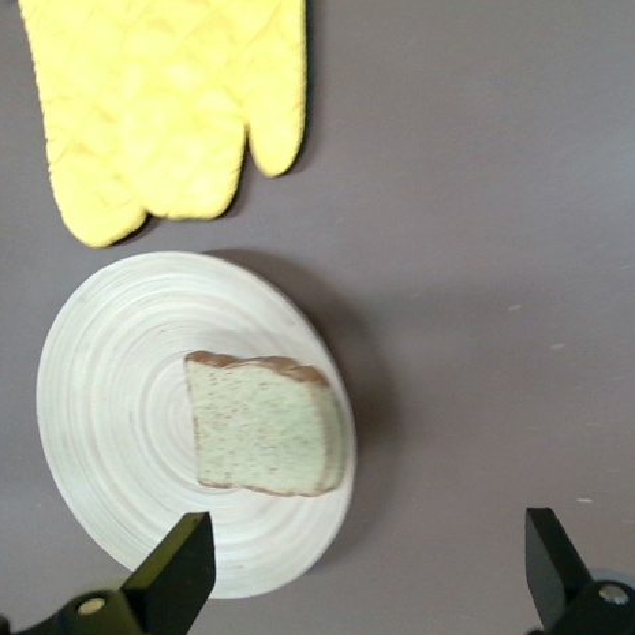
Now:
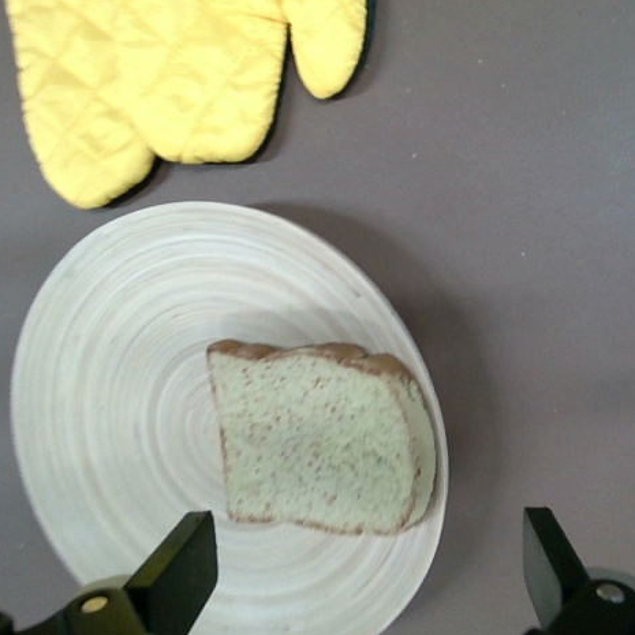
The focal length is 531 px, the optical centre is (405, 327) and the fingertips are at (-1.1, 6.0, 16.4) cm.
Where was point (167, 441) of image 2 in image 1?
[154, 426]
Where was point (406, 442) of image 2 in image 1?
[321, 430]
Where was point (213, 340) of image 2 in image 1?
[189, 351]
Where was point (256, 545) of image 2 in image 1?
[220, 505]
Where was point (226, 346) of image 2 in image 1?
[198, 356]
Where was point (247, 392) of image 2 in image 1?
[213, 391]
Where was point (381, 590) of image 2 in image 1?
[307, 537]
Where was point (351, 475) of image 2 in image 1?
[285, 453]
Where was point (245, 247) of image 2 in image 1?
[212, 285]
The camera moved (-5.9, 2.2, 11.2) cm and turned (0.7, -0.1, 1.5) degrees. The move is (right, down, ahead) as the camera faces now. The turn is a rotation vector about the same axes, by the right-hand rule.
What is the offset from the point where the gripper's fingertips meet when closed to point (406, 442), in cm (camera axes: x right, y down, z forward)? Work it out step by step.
In image 1: (321, 430)
Lens distortion: small
Corrected for the turn = (321, 430) rotated by (-0.7, 0.1, -1.5) degrees = (325, 439)
Parallax in x = 325 - 406 = -81 px
Pixels from centre = 325 - 405 = -80 px
Depth = (focal length * move right - pixels from centre * move ahead) / parallax = (531 * (-5.9) - (-80) * 11.2) / (-81) = (-3132.9 - (-896)) / (-81) = -2236.9 / (-81) = 27.6 cm
Right of the camera = (x - centre x) * depth / focal length = (406 - 405) * 27.6 / 531 = 0.1 cm
Down from the camera = (y - centre y) * depth / focal length = (442 - 327) * 27.6 / 531 = 6.0 cm
From the fingertips = (right, down, depth) - fingertips = (0.1, 6.0, 27.6) - (-1.1, 6.0, 16.4) = (1.2, 0.0, 11.2) cm
If I closed now, would that point be between the fingertips? no
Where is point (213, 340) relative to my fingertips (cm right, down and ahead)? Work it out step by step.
In image 1: (189, 351)
Lens distortion: small
Corrected for the turn = (189, 351) rotated by (-0.7, 0.1, -1.5) degrees = (191, 363)
Parallax in y = 363 - 340 = 23 px
Pixels from centre = 363 - 327 = 36 px
Depth = (focal length * move down - pixels from centre * move ahead) / parallax = (531 * 2.2 - 36 * 11.2) / 23 = (1168.2 - 403.2) / 23 = 765 / 23 = 33.3 cm
Right of the camera = (x - centre x) * depth / focal length = (213 - 405) * 33.3 / 531 = -12.0 cm
Down from the camera = (y - centre y) * depth / focal length = (340 - 327) * 33.3 / 531 = 0.8 cm
From the fingertips = (right, down, depth) - fingertips = (-12.0, 0.8, 33.3) - (-1.1, 6.0, 16.4) = (-10.9, -5.2, 16.9) cm
If I closed now, would that point be between the fingertips? no
